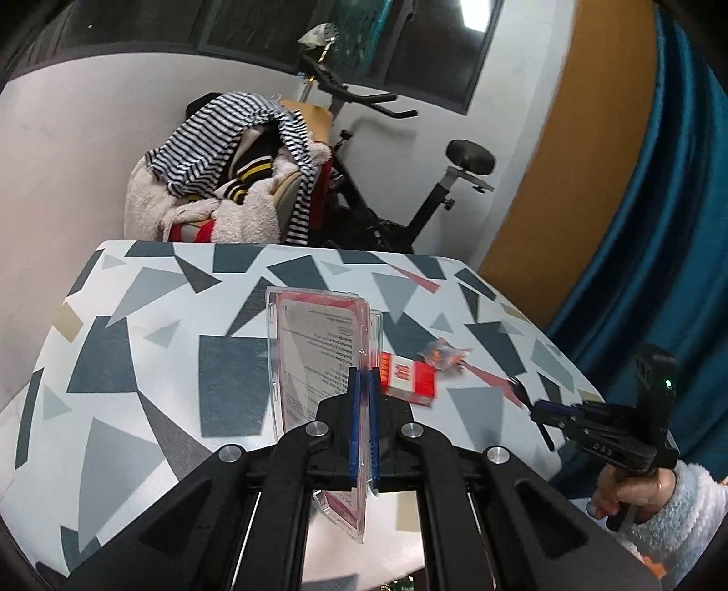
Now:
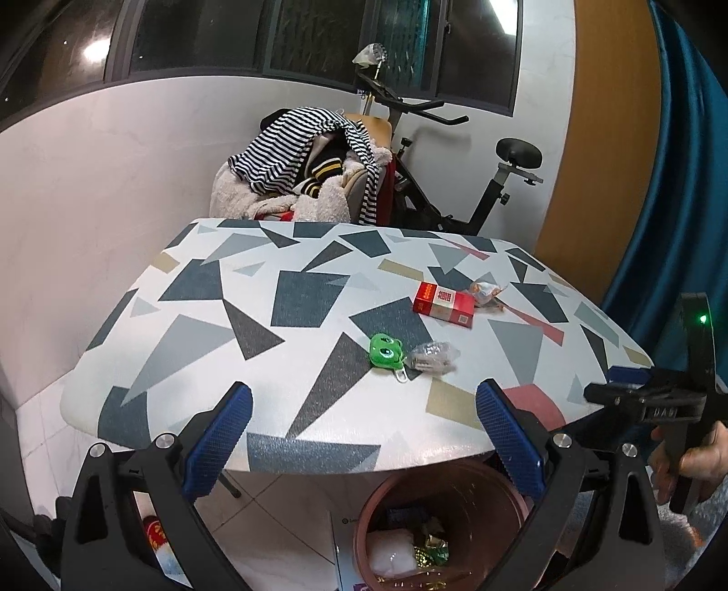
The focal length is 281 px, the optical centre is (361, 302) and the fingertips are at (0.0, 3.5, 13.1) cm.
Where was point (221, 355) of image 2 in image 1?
[154, 490]
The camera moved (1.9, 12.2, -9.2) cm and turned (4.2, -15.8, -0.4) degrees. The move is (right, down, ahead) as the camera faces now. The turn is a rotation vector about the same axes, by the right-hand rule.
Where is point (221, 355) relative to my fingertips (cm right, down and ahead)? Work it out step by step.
In image 1: (154, 490)
Lens distortion: too large to triangulate
Depth ≈ 28.7 cm
Right of the camera ≈ -15.9 cm
Down from the camera ≈ 6.1 cm
Offset = (right, down, depth) − fingertips = (-15.9, 6.1, 28.7) − (0.0, 3.5, 13.1) = (-15.9, 2.6, 15.6) cm
Between the fingers? no
